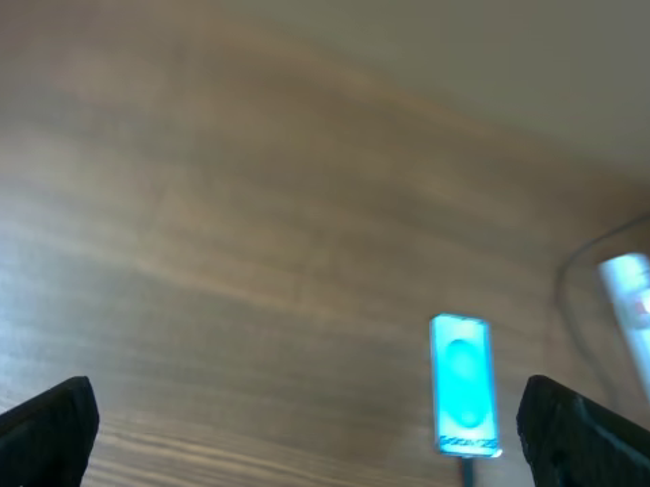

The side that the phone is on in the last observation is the right.
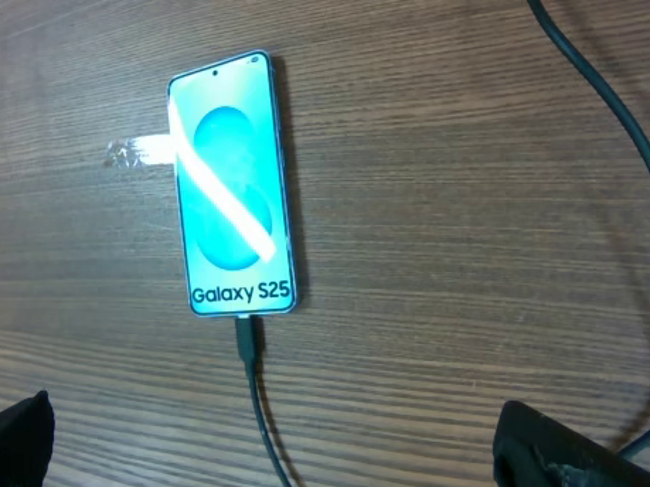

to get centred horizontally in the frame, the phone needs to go right.
